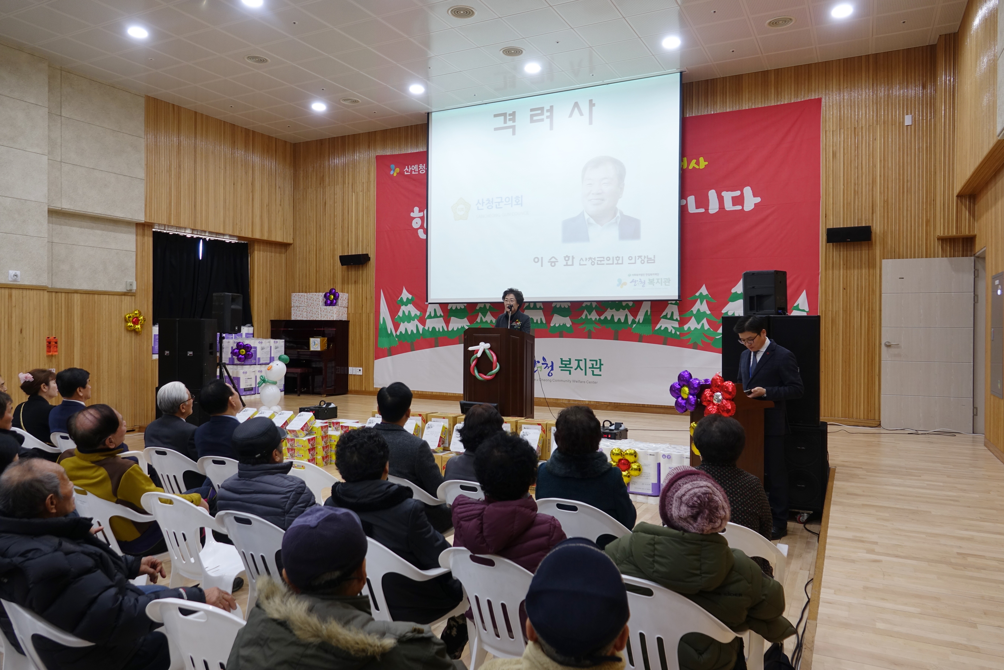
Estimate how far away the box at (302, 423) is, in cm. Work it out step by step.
Opposite edges: (288, 436), (312, 412)
Physical size ≈ 38.6 cm
Size in the image = √((312 − 288)² + (436 − 412)²) = 34 px
Focal length ≈ 670 px
Distance = focal length × physical size ÷ size in the image = 670 × 38.6 ÷ 34 = 760.6 cm
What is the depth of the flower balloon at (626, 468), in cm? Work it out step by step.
Opposite edges: (617, 447), (635, 476)
Physical size ≈ 31.6 cm
Size in the image = √((635 − 617)² + (476 − 447)²) = 34 px
Distance = focal length × physical size ÷ size in the image = 670 × 31.6 ÷ 34 = 622.7 cm
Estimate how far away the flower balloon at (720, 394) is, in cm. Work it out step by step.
Opposite edges: (719, 373), (719, 414)
Physical size ≈ 29.0 cm
Size in the image = 414 − 373 = 41 px
Distance = focal length × physical size ÷ size in the image = 670 × 29.0 ÷ 41 = 473.9 cm
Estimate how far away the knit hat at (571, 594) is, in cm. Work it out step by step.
Opposite edges: (541, 562), (618, 635)
Physical size ≈ 22.5 cm
Size in the image = √((618 − 541)² + (635 − 562)²) = 106 px
Distance = focal length × physical size ÷ size in the image = 670 × 22.5 ÷ 106 = 142.2 cm
